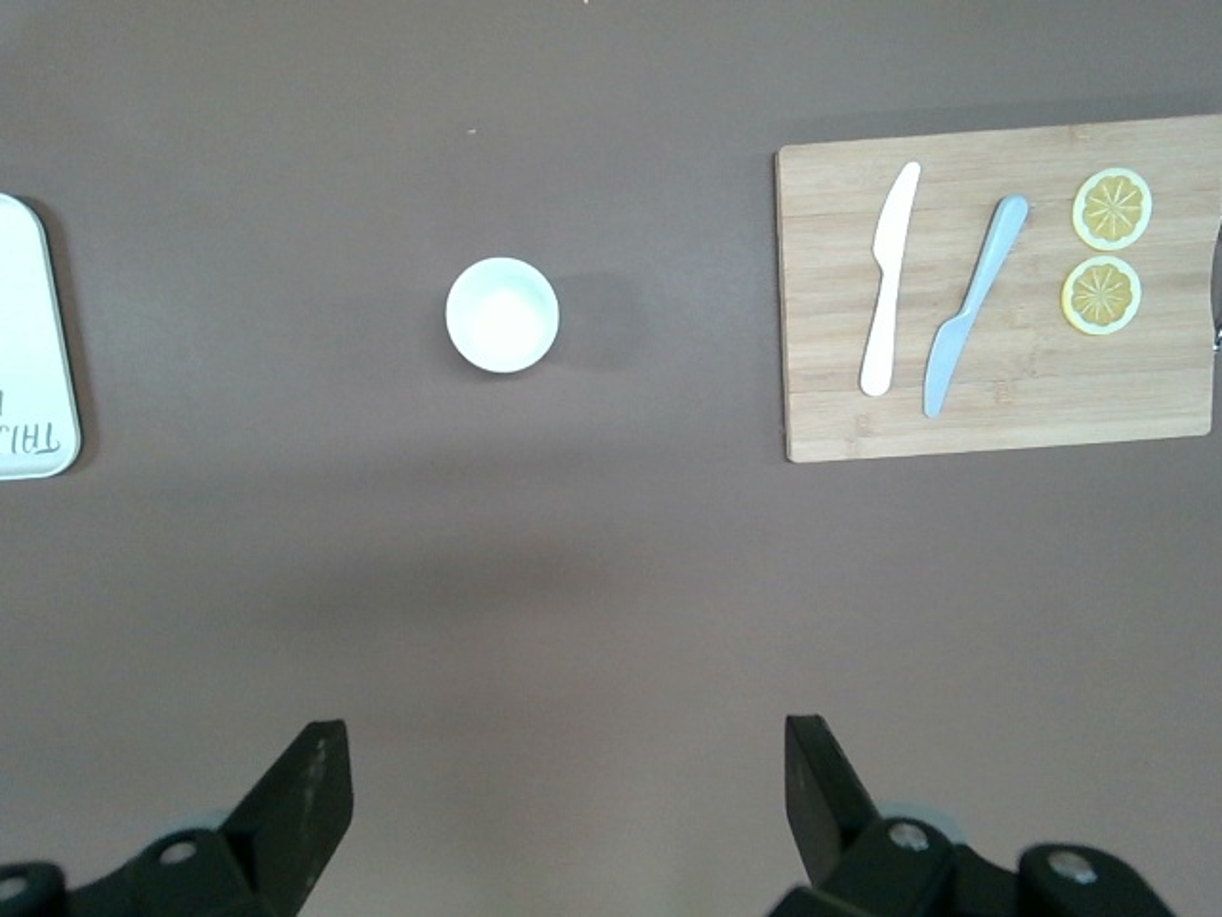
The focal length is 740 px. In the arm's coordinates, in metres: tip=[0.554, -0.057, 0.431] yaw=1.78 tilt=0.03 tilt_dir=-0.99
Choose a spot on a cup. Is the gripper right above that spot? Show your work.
Cup: at (503, 314)
Going straight down, the gripper lands at: (614, 466)
Offset right in the image ≈ -0.080 m
Offset up in the image ≈ 0.119 m
Image right, in the arm's axes = (cos(yaw), sin(yaw)) = (cos(1.78), sin(1.78)) = (-0.208, 0.978)
Image up, in the arm's axes = (-sin(yaw), cos(yaw)) = (-0.978, -0.208)
Move = offset right × image right + offset up × image up = -0.080 × (-0.208, 0.978) + 0.119 × (-0.978, -0.208) = (-0.100, -0.103) m
Target = tip + move = (0.554, -0.057) + (-0.100, -0.103) = (0.454, -0.160) m
Distance to move = √((-0.100)² + (-0.103)²) = 0.144 m
Lined up (within 0.02 m)? 0.144 ≥ 0.02, so no
